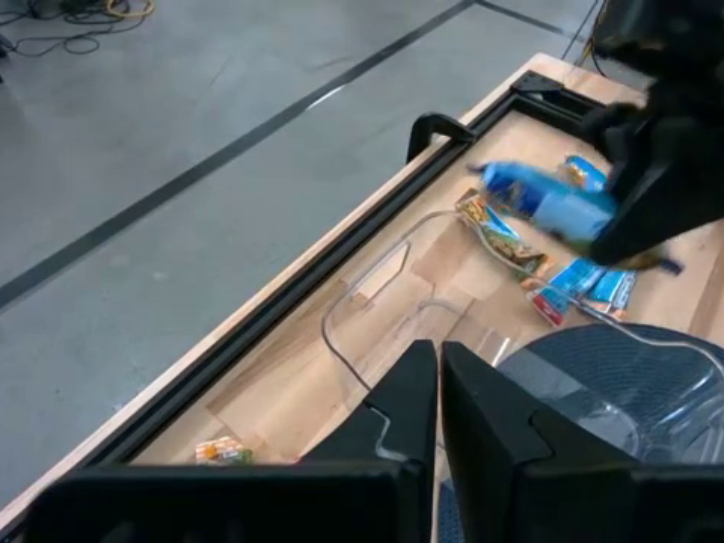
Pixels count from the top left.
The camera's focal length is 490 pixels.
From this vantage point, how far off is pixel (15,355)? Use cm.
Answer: 137.9 cm
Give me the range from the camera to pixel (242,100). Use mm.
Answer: 2161 mm
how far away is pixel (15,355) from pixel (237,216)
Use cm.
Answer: 74.6 cm
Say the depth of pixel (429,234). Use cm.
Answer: 53.3 cm
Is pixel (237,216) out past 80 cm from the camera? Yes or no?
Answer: yes
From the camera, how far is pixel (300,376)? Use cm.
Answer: 42.7 cm
